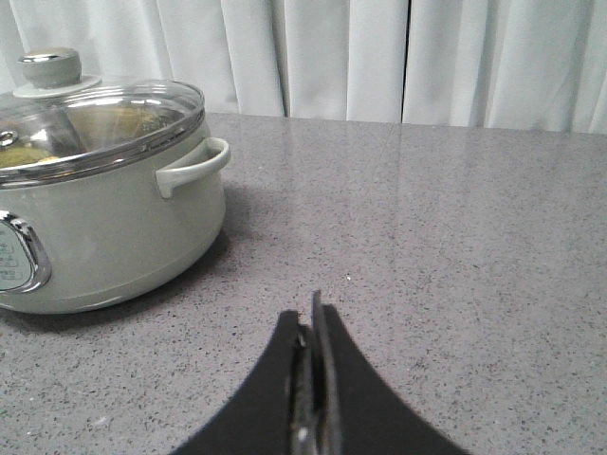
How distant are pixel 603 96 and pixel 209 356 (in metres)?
0.626

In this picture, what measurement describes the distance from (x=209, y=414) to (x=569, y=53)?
2.081ft

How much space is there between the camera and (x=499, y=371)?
0.332 m

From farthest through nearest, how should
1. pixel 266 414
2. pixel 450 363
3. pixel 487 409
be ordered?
pixel 450 363 > pixel 487 409 > pixel 266 414

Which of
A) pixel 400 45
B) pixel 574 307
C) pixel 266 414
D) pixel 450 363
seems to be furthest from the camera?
pixel 400 45

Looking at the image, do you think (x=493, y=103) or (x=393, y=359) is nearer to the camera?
(x=393, y=359)

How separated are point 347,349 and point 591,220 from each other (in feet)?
1.625

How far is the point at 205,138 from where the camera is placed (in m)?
0.412

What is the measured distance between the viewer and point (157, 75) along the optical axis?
33.09 inches

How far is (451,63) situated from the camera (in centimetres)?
69.0

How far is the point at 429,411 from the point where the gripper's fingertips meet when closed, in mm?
229

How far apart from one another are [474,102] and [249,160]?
350 mm

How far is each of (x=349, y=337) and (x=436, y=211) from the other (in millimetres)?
450

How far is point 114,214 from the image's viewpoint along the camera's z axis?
352 mm

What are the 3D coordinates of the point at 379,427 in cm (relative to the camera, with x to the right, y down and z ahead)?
(1.1, 3.0, 6.7)

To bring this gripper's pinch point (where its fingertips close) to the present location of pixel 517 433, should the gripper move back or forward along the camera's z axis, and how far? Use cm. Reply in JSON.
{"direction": "forward", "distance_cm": 17.5}

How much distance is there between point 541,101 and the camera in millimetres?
677

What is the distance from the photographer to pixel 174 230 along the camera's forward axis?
391 mm

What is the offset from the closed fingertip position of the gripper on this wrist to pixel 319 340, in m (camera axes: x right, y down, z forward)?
(0.001, -0.007, -0.021)

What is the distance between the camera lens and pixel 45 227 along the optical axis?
336 millimetres

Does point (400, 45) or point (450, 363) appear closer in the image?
point (450, 363)

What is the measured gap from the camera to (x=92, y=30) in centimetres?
83.3

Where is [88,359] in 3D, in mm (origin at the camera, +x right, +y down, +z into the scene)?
(-163, 110, 361)

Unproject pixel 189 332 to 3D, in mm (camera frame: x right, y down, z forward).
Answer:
(-90, 94, 380)

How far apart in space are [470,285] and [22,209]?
0.359 m

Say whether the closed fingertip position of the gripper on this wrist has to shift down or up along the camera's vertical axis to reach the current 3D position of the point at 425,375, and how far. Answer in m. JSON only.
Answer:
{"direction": "down", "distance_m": 0.080}
